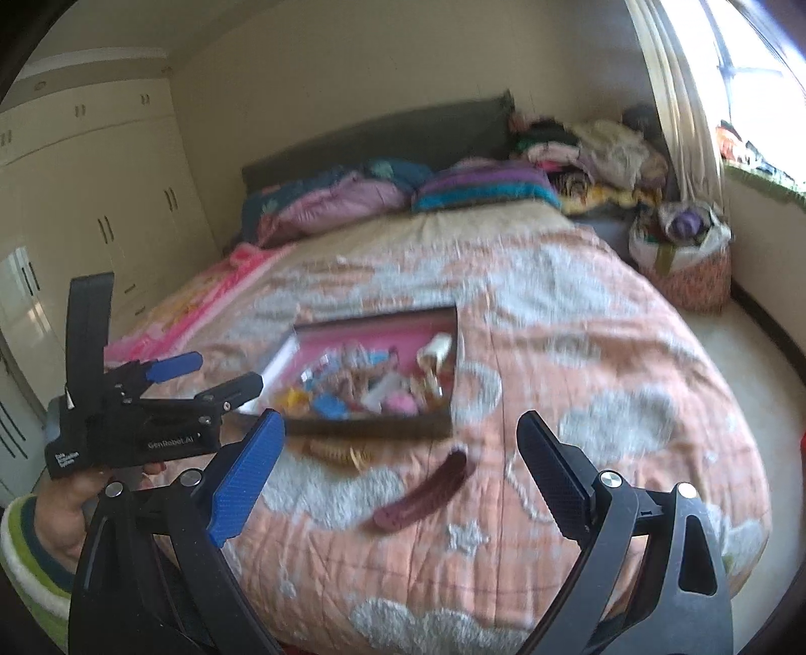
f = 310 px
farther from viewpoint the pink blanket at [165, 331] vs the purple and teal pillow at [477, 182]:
the purple and teal pillow
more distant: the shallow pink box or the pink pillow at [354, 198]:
the pink pillow
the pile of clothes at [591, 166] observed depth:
49.4 in
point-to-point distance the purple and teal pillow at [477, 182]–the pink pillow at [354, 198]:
23.0 in
